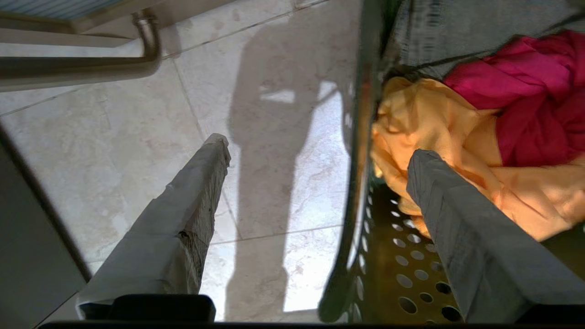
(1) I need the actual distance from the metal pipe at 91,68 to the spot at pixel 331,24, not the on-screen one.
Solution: 33.5cm
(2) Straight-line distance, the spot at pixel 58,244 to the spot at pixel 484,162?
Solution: 81.6cm
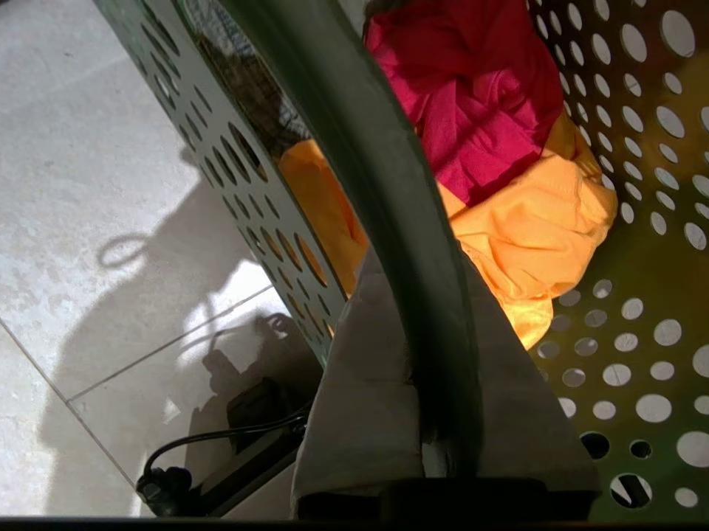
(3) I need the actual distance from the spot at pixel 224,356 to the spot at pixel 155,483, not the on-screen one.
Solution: 24.8cm
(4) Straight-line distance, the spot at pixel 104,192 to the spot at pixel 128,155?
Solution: 5.6cm
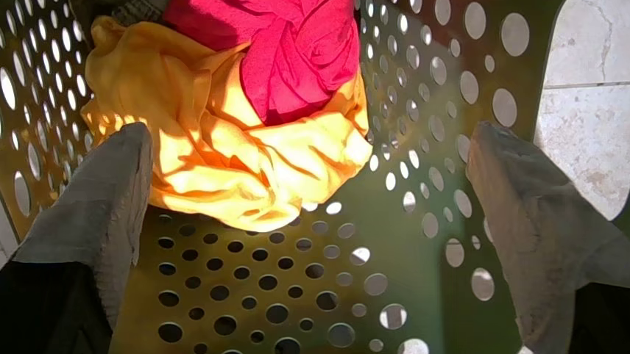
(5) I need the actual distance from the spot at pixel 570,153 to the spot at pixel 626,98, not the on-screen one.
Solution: 7.7cm
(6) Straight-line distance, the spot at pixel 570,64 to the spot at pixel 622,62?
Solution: 4.9cm
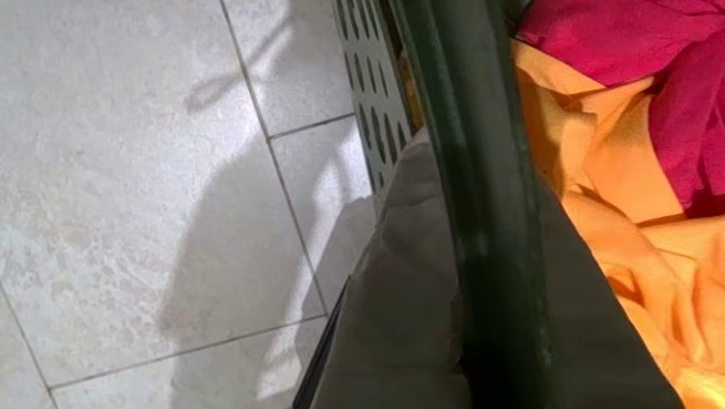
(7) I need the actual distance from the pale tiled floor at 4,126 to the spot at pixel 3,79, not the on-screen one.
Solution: 5.4cm
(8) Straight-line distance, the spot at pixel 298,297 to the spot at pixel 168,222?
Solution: 17.4cm
